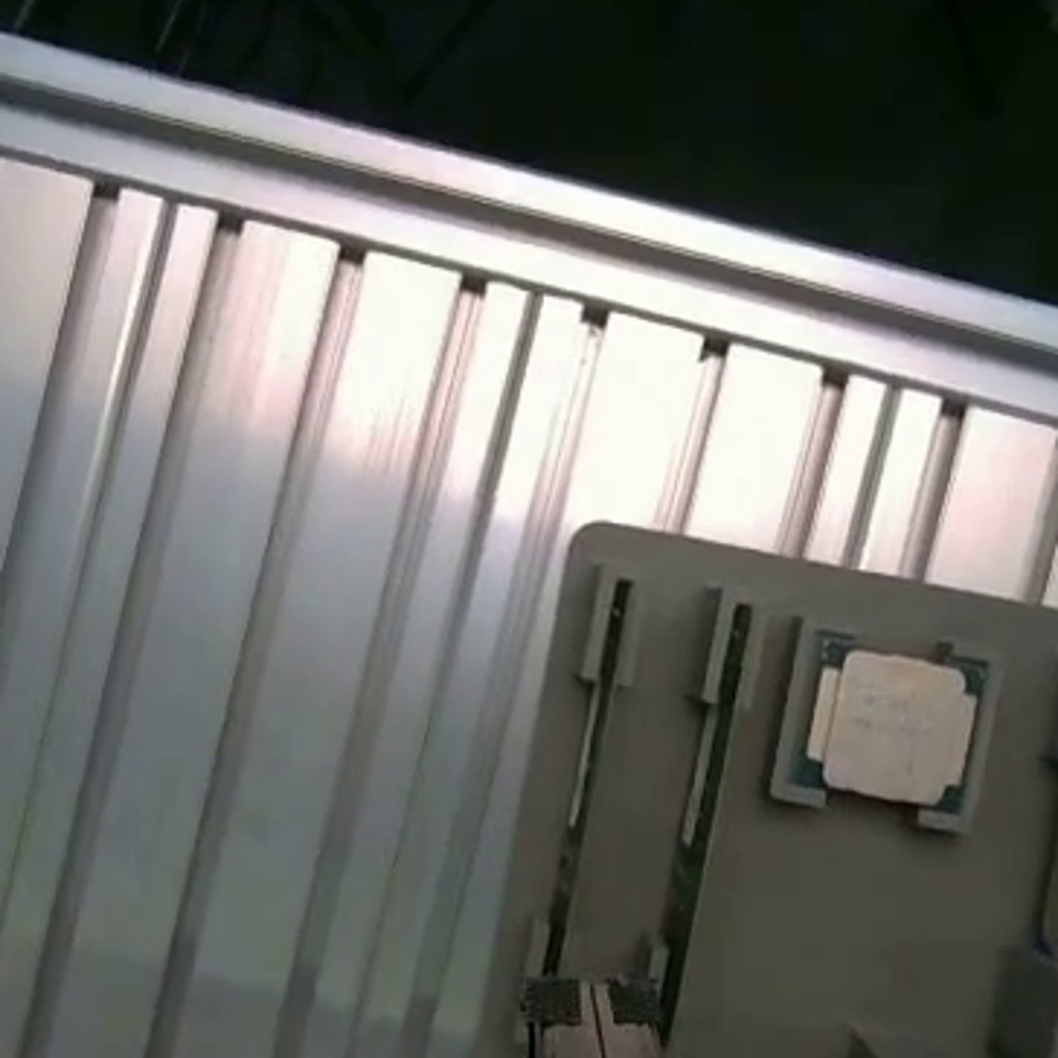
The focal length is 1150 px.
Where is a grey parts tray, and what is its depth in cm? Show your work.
Pixel: (853, 911)
Endpoints: (524, 790), (1041, 889)
Apparent size = sqrt((1041 - 524)**2 + (889 - 790)**2) = 526 px
Actual size ~ 16.8 cm
Depth = focal length * actual size / apparent size = 1150 * 16.8 / 526 = 36.7 cm
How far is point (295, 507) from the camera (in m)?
0.371
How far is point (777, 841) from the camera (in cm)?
36.1
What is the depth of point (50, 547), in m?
0.366
